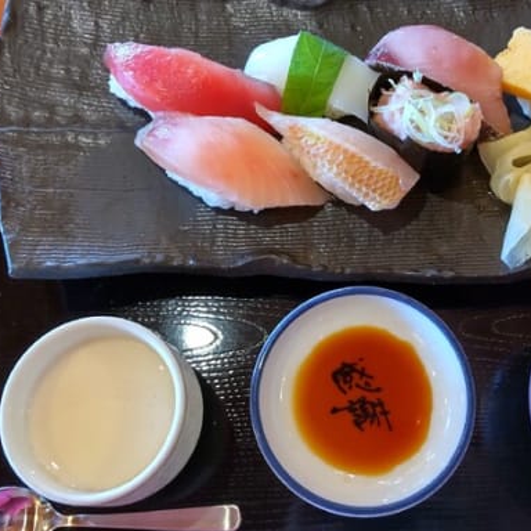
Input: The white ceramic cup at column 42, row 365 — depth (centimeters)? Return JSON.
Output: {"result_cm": 45.4}
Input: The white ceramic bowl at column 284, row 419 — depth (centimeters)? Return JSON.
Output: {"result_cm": 46.7}
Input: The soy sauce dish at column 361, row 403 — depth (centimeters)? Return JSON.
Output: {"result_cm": 47.3}
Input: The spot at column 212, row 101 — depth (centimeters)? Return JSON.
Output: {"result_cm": 52.4}
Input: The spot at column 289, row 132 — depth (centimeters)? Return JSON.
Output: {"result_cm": 51.4}
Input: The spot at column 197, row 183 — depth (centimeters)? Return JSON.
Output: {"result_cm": 50.3}
